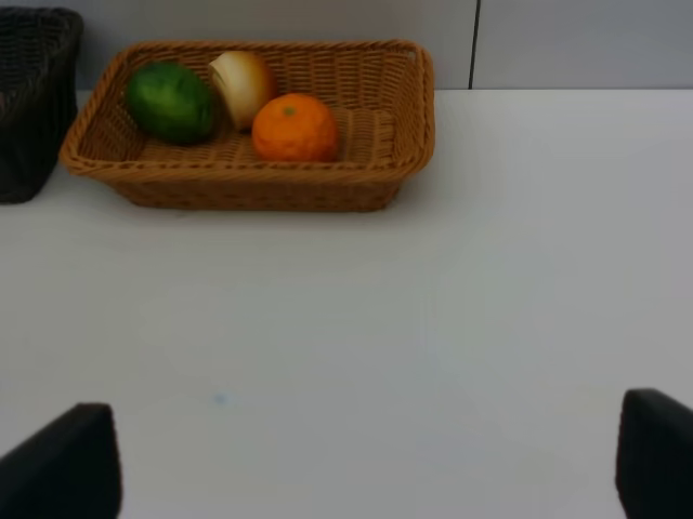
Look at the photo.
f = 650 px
Query: How far from the camera would you say the spot at pixel (x=354, y=227) is? Give it in cm.
Result: 53.4 cm
Query: How far from the camera would you say the green fruit at pixel (x=170, y=102) is? Give it in cm.
Result: 56.8 cm
Query: How far from the camera would you say the dark basket at pixel (x=33, y=97) is? Give it in cm.
Result: 52.4 cm
Query: How far from the camera would you say the spot at pixel (x=588, y=68) is? Give it in cm.
Result: 63.9 cm
Query: How far from the camera would you say the tan basket at pixel (x=401, y=118) is? Give it in cm.
Result: 59.3 cm
Query: How far from the camera would you say the spot at pixel (x=388, y=333) is? Give it in cm.
Result: 45.6 cm
Query: Is the spot at pixel (x=190, y=355) less than 83 cm from the camera? (Y/N)
Result: Y
Query: What's the length of the vector from the green fruit at pixel (x=170, y=102) to the dark basket at pixel (x=33, y=97)? Give it in cm.
Result: 10.7 cm
